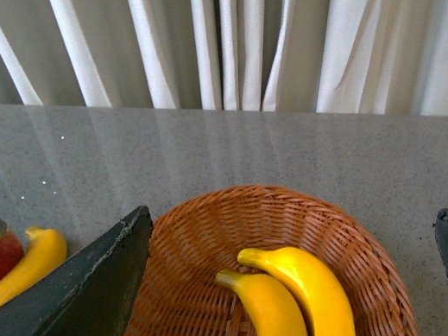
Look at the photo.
> Forward distance along the gripper's pointing direction, fingertips to the wicker basket at <373, 261>?
The forward distance from the fingertips along the approach axis to the wicker basket at <373, 261> is 123 millimeters.
> how much up/down does the arm need to go, in the gripper's frame, to face the wicker basket at <373, 261> straight on
To bring the jaws onto the wicker basket at <373, 261> vertically in the wrist view, the gripper should travel 162 millimeters down.
> How much do the fingers need to go left or right to get in line with the wicker basket at <373, 261>?
To line the gripper up with the wicker basket at <373, 261>, it needs to move 82 millimeters to the right.
